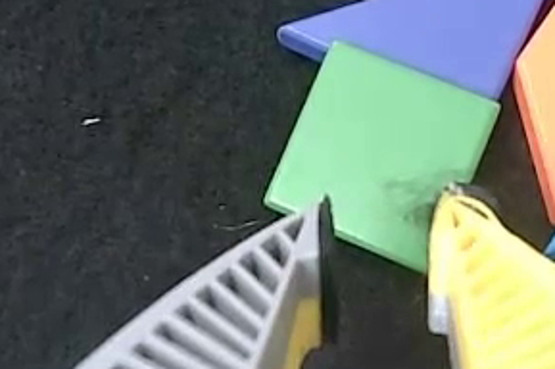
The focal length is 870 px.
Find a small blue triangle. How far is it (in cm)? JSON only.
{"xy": [458, 27], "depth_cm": 17.7}
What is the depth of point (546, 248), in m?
0.165
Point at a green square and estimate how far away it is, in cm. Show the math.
Position in the image: (388, 133)
Edges: (345, 240), (418, 71)
Apparent span = sqrt((418 - 345)^2 + (240 - 71)^2) = 184 px
Real span ≈ 3.4 cm
Depth = focal length * real span / apparent span = 870 * 3.4 / 184 = 16.1 cm
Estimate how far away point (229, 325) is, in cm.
10.1
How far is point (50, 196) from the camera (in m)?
0.169
